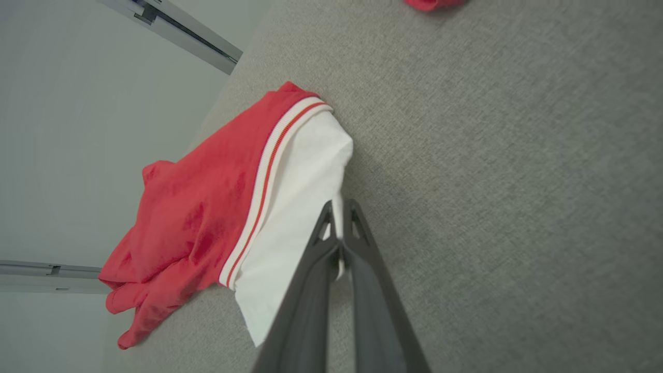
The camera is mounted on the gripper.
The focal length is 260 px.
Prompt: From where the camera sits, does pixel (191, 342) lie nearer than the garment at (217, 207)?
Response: nope

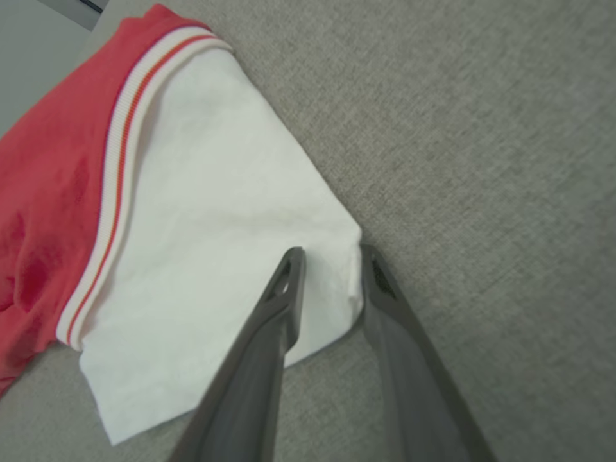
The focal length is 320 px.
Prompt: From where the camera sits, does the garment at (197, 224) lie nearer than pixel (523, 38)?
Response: nope

